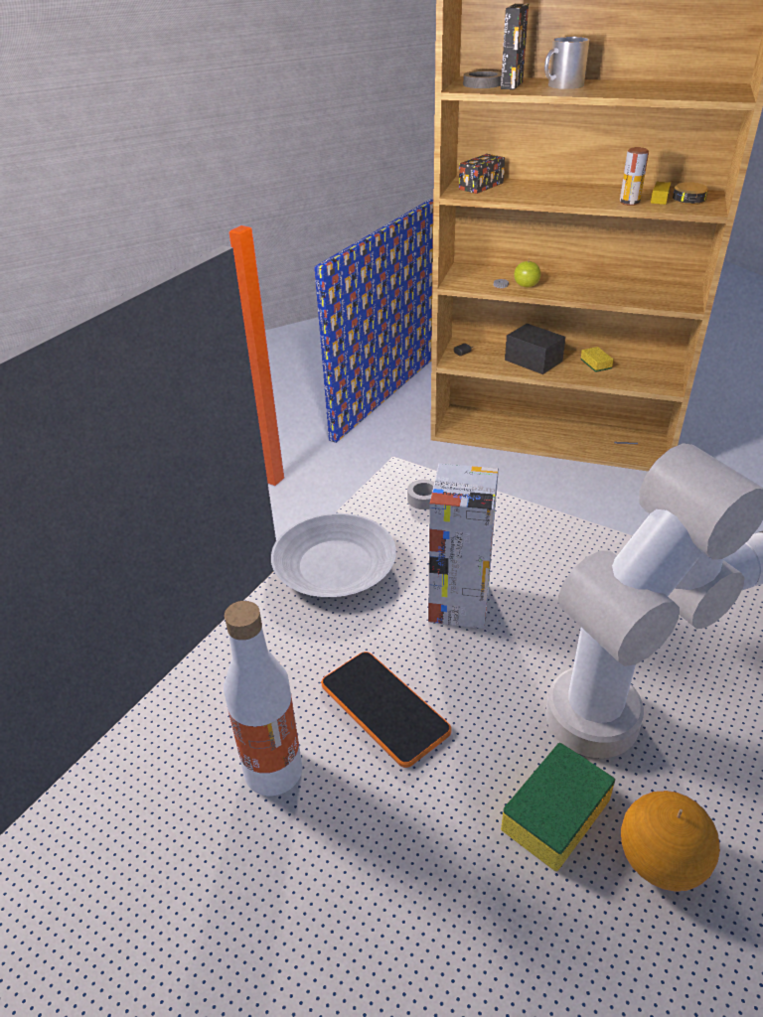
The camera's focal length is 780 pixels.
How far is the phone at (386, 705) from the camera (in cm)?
89.5
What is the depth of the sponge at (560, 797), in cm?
74.4
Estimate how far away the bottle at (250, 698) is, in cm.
68.4
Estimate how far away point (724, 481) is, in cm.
66.9
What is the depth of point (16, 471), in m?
0.984
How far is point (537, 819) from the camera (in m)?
0.715
